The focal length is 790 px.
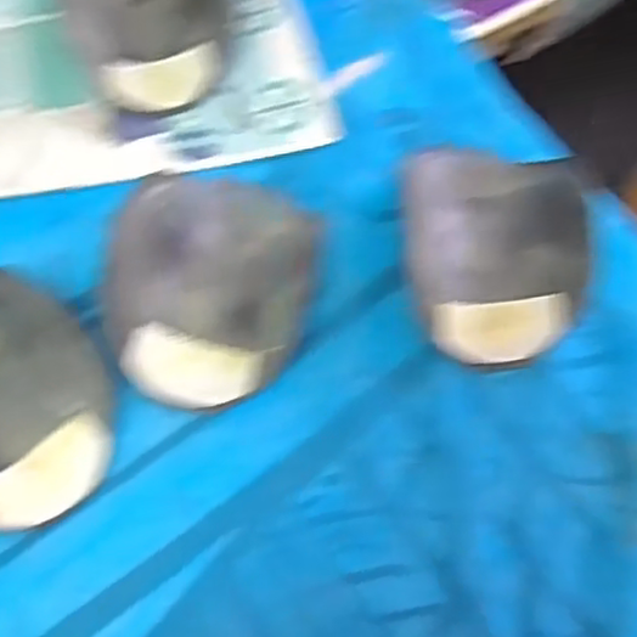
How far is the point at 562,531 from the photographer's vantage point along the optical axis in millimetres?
387

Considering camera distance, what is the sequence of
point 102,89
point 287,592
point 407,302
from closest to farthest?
point 287,592, point 407,302, point 102,89

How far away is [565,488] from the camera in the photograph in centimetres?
40.1

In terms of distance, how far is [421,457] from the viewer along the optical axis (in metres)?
0.401

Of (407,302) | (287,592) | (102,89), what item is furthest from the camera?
(102,89)

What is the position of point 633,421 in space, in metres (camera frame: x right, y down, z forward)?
(0.163, 0.056, 0.419)

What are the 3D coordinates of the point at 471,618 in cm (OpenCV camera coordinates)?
(7.0, 14.0, 35.7)

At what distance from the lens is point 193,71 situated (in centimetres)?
52.8

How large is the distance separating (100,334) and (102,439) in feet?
0.174

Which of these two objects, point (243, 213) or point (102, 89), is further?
point (102, 89)

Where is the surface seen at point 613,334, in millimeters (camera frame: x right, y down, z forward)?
(158, 12, 439)

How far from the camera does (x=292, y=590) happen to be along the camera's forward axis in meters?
0.359

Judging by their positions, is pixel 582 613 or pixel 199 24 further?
pixel 199 24

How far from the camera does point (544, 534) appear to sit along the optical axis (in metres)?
0.386

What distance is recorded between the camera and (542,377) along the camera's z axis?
1.411ft

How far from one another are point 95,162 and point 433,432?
0.854ft

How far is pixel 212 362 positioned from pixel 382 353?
0.298 ft

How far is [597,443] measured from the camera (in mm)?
413

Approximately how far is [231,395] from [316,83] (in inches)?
9.05

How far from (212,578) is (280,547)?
3.6cm

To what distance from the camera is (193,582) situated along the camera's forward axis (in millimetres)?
358

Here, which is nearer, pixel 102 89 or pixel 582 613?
pixel 582 613

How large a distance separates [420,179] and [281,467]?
0.595ft
